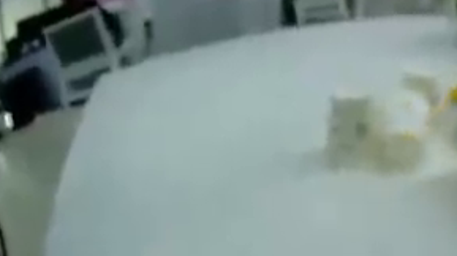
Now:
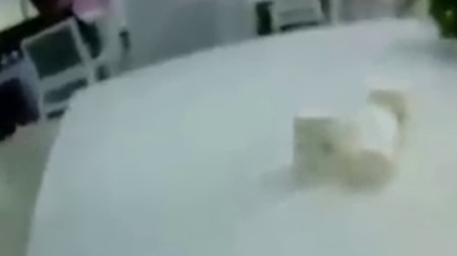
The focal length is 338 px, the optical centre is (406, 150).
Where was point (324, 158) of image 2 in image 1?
[359, 140]
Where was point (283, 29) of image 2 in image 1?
[308, 22]
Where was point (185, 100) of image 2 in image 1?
[214, 85]
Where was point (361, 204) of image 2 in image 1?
[394, 185]
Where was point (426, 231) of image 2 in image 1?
out of view
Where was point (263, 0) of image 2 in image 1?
out of view
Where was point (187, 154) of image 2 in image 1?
[217, 134]
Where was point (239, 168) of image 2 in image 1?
[270, 148]
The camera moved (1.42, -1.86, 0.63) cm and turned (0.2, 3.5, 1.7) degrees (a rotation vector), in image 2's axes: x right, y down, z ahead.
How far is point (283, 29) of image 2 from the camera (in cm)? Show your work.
In image 1: (308, 22)
Lens distortion: too large to triangulate
Depth ~ 268.2 cm
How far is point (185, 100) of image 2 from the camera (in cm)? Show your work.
In image 1: (214, 85)
Lens distortion: too large to triangulate
Depth ~ 58.2 cm
